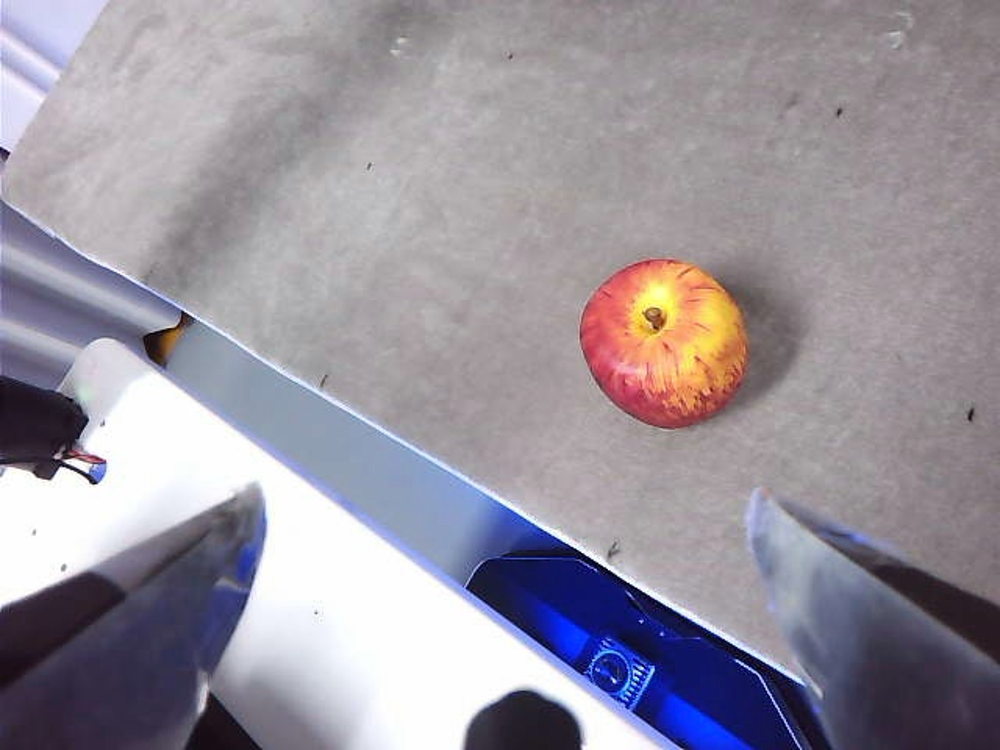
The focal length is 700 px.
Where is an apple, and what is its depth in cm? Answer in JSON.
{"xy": [664, 342], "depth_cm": 29.0}
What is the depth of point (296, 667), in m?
0.387
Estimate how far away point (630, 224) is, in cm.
39.0
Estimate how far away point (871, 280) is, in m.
0.325
